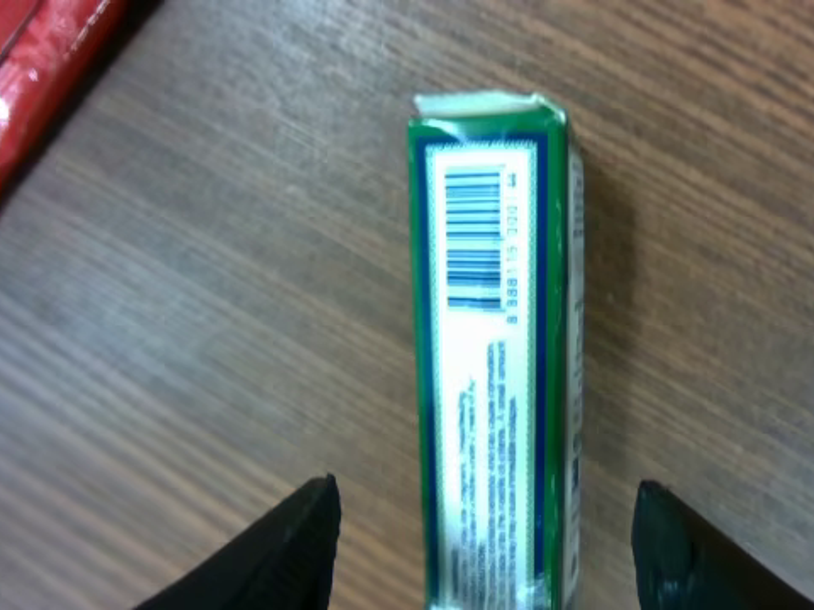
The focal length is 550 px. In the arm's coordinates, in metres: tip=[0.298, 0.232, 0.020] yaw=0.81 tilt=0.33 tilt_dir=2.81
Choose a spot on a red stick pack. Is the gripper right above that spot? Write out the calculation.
Red stick pack: at (9, 68)
Where the gripper would land: (483, 504)
Error right in the picture ≈ -0.115 m
Error up in the picture ≈ 0.083 m
Picture right, in the arm's axes = (cos(yaw), sin(yaw)) = (cos(0.81), sin(0.81)) = (0.689, 0.724)
Picture up, in the arm's axes = (-sin(yaw), cos(yaw)) = (-0.724, 0.689)
Move = error right · picture right + error up · picture up = -0.115 · (0.689, 0.724) + 0.083 · (-0.724, 0.689) = (-0.139, -0.026) m
Goal = tip + move = (0.298, 0.232) + (-0.139, -0.026) = (0.159, 0.206) m
Distance to move = √((-0.139)² + (-0.026)²) = 0.141 m
Lined up (within 0.02 m)? 0.141 ≥ 0.02, so no
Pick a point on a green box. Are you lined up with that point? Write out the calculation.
Green box: at (490, 373)
Where the gripper would land: (483, 504)
Error right in the picture ≈ 0.001 m
Error up in the picture ≈ 0.025 m
Picture right, in the arm's axes = (cos(yaw), sin(yaw)) = (cos(0.81), sin(0.81)) = (0.689, 0.724)
Picture up, in the arm's axes = (-sin(yaw), cos(yaw)) = (-0.724, 0.689)
Move = error right · picture right + error up · picture up = 0.001 · (0.689, 0.724) + 0.025 · (-0.724, 0.689) = (-0.017, 0.018) m
Goal = tip + move = (0.298, 0.232) + (-0.017, 0.018) = (0.281, 0.250) m
Distance to move = √((-0.017)² + 0.018²) = 0.025 m
Lined up (within 0.02 m)? 0.025 ≥ 0.02, so no
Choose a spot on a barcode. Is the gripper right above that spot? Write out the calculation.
Barcode: at (477, 238)
Where the gripper would land: (483, 504)
Error right in the picture ≈ -0.001 m
Error up in the picture ≈ 0.046 m
Picture right, in the arm's axes = (cos(yaw), sin(yaw)) = (cos(0.81), sin(0.81)) = (0.689, 0.724)
Picture up, in the arm's axes = (-sin(yaw), cos(yaw)) = (-0.724, 0.689)
Move = error right · picture right + error up · picture up = -0.001 · (0.689, 0.724) + 0.046 · (-0.724, 0.689) = (-0.034, 0.031) m
Goal = tip + move = (0.298, 0.232) + (-0.034, 0.031) = (0.264, 0.263) m
Distance to move = √((-0.034)² + 0.031²) = 0.046 m
Lined up (within 0.02 m)? 0.046 ≥ 0.02, so no
